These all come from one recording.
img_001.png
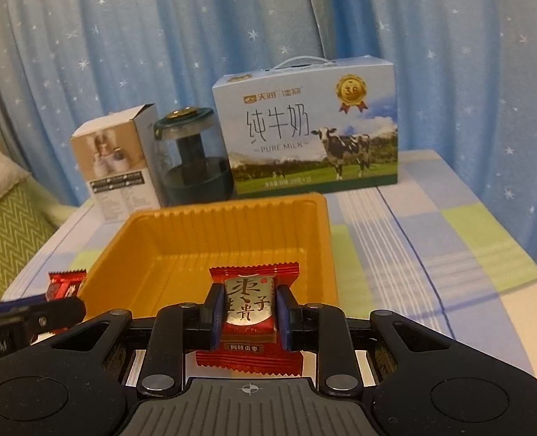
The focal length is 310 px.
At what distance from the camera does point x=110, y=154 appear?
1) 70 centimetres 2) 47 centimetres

2

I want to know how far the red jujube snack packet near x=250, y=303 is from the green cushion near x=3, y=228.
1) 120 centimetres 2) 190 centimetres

1

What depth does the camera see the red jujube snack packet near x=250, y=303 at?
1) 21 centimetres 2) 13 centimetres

2

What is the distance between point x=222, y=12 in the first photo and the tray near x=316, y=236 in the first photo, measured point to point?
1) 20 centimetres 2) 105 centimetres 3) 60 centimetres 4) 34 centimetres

3

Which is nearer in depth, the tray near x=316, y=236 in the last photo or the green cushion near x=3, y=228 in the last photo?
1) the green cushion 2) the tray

2

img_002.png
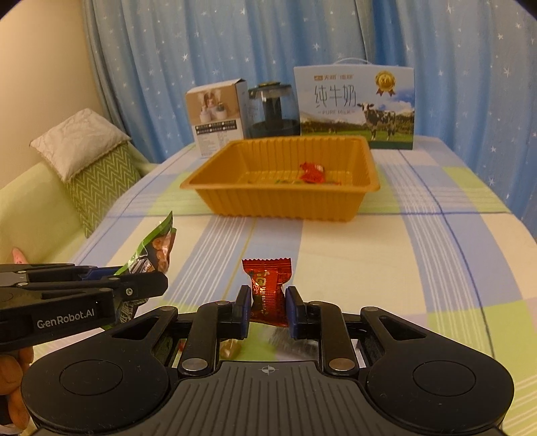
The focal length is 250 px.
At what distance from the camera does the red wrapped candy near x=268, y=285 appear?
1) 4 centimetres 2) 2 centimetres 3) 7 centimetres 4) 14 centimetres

4

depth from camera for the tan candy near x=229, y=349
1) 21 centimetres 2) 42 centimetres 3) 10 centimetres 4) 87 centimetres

1

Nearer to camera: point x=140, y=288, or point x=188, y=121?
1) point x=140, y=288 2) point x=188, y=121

1

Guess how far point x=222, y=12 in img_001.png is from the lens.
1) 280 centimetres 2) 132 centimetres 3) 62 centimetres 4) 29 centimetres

3

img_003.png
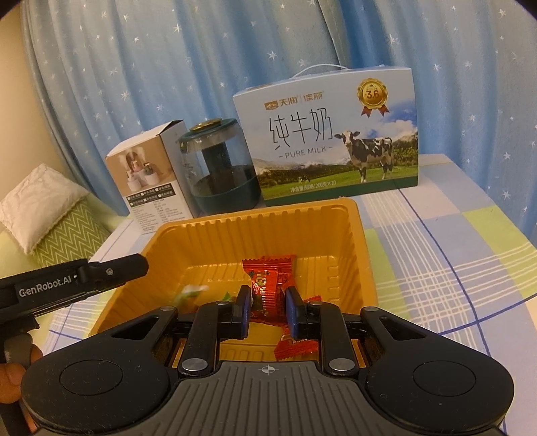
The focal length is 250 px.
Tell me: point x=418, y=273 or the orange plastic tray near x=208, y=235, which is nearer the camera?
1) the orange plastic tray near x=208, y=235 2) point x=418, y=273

2

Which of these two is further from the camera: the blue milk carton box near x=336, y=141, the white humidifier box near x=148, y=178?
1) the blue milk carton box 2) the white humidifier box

2

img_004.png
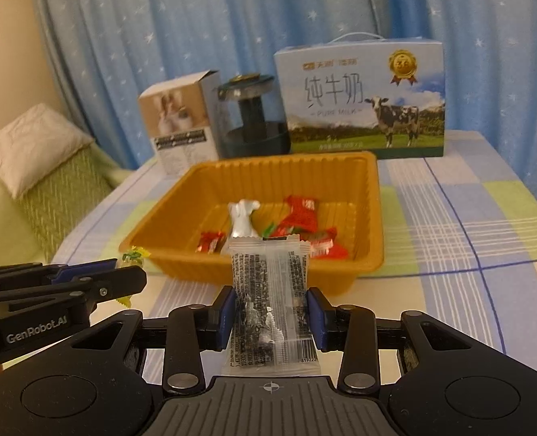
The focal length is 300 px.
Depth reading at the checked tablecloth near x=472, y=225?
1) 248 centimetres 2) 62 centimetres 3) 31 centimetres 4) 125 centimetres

3

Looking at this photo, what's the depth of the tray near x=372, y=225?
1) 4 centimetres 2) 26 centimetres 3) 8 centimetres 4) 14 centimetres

2

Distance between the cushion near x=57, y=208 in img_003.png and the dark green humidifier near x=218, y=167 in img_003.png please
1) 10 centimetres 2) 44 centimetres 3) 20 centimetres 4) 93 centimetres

4

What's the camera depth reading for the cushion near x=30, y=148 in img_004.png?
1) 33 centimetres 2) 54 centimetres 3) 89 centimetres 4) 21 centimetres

3

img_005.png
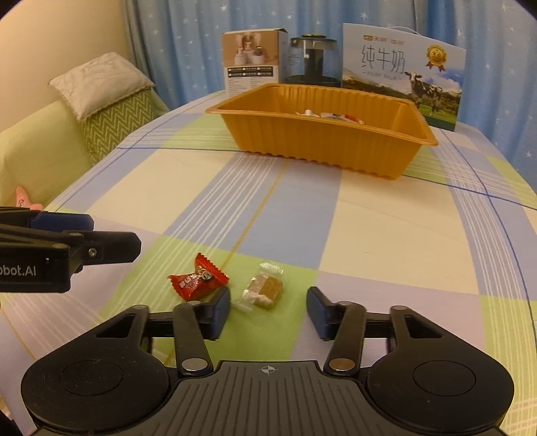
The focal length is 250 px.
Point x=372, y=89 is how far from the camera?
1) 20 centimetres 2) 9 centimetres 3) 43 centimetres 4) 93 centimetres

3

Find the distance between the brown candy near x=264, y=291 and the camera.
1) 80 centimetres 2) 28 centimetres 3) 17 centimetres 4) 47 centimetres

3

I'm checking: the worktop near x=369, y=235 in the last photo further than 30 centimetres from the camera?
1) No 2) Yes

1

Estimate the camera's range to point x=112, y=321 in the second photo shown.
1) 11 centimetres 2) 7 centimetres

1

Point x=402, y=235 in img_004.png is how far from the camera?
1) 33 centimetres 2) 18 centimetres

1

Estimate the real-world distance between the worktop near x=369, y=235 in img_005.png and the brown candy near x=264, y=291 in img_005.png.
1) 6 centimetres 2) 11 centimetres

2

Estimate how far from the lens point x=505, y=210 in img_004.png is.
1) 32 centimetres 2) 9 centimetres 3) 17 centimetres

1

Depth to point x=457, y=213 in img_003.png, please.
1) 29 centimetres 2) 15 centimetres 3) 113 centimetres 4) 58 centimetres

1

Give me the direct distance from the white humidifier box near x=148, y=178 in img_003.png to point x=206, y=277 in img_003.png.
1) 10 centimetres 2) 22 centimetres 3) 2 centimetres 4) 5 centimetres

2

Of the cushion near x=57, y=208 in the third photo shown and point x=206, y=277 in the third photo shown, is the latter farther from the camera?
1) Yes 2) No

2

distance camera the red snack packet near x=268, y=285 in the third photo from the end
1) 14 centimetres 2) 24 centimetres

1

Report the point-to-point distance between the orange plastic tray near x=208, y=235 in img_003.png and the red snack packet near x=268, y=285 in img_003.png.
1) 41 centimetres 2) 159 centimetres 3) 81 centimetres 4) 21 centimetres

4

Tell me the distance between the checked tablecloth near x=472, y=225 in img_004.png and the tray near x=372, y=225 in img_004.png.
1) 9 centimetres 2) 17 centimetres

2

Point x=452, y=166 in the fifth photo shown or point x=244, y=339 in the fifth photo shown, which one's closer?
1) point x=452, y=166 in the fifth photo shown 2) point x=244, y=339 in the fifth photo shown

2

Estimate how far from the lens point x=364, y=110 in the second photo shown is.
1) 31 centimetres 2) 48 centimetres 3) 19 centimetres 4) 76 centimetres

2

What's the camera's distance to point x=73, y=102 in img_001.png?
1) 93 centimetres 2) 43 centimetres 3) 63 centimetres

1

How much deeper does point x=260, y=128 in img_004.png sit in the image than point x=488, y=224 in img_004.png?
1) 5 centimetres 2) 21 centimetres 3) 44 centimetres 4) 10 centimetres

2

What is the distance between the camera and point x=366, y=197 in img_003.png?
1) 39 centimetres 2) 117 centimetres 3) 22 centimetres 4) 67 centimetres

1

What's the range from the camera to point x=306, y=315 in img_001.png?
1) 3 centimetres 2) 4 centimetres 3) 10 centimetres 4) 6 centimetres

3

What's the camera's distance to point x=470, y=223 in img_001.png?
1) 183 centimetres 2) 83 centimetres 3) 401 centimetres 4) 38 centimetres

4

